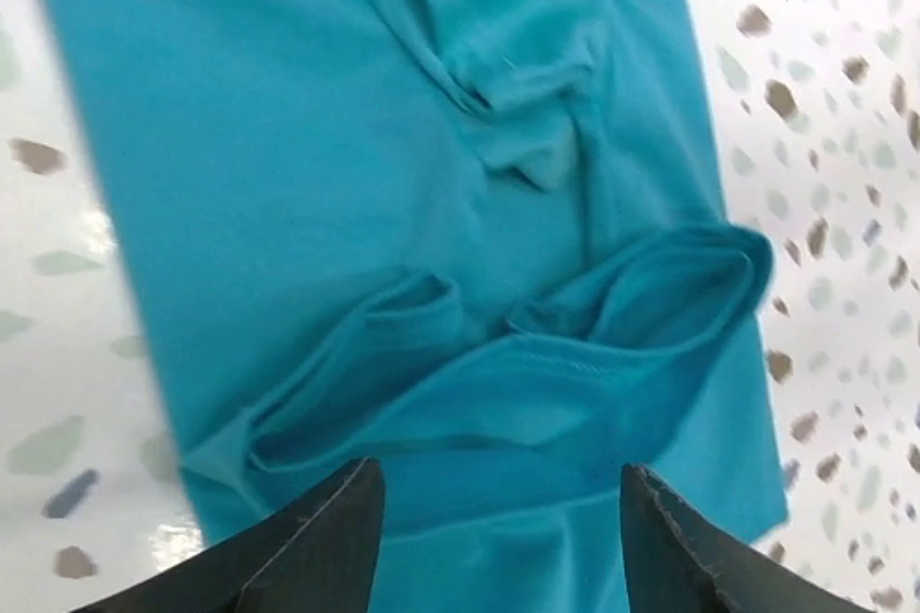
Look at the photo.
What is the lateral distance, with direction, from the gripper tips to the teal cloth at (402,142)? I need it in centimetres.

left 3.7 centimetres

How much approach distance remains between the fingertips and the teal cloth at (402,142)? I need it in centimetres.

13.5 centimetres

